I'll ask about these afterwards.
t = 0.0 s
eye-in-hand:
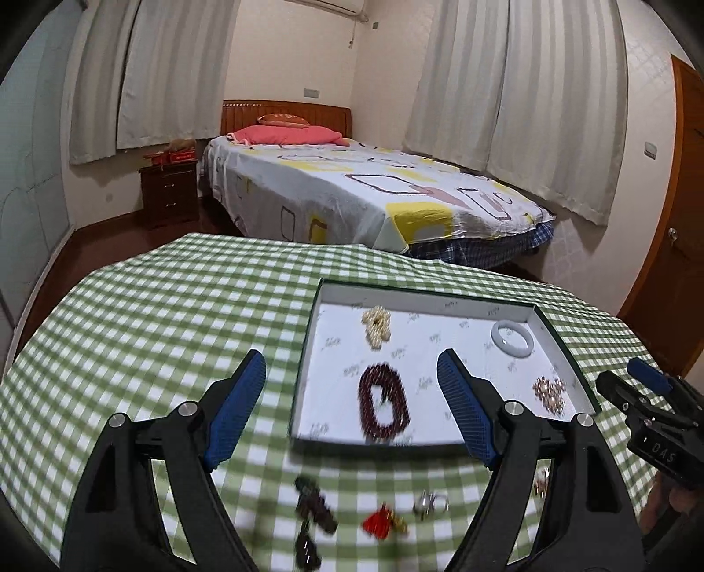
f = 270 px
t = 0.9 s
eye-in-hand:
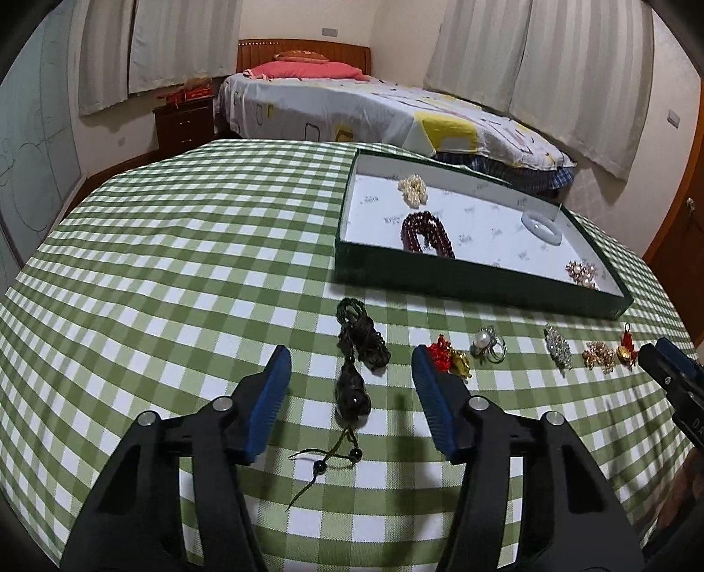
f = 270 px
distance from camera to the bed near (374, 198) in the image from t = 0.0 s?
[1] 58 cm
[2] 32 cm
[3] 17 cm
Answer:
[1] 58 cm
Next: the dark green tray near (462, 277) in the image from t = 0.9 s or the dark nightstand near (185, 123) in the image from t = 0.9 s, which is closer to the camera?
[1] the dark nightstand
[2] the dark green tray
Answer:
[2] the dark green tray
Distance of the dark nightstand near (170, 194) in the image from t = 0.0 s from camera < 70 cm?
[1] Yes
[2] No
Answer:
[2] No
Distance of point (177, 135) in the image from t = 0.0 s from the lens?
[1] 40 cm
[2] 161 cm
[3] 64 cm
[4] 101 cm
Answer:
[2] 161 cm
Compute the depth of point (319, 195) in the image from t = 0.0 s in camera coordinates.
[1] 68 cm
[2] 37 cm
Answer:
[1] 68 cm
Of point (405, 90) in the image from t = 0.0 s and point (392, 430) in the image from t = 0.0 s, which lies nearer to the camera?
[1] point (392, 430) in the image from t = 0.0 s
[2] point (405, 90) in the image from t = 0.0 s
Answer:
[1] point (392, 430) in the image from t = 0.0 s
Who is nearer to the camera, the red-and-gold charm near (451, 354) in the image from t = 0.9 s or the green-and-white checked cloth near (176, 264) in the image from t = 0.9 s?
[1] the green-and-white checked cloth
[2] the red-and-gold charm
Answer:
[2] the red-and-gold charm
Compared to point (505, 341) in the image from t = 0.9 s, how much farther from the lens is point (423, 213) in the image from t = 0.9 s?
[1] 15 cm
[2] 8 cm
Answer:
[2] 8 cm
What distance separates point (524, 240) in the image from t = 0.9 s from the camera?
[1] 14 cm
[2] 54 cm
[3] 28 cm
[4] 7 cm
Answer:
[3] 28 cm
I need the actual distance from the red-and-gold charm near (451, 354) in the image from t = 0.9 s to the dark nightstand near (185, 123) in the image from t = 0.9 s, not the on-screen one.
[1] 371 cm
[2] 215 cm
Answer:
[2] 215 cm
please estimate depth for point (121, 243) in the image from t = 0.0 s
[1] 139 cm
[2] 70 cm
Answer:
[1] 139 cm
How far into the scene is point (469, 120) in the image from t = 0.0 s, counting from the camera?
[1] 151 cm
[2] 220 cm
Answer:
[1] 151 cm
